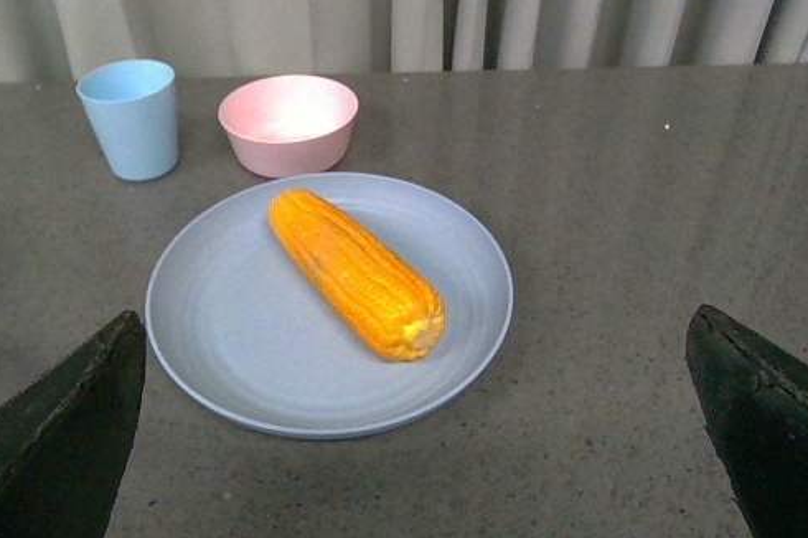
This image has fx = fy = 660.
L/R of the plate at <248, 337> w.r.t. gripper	Left
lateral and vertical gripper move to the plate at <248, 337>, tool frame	Left 7.7 cm and down 21.4 cm
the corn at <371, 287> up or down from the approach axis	Down
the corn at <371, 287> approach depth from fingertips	21.9 cm
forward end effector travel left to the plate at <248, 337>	22.2 cm
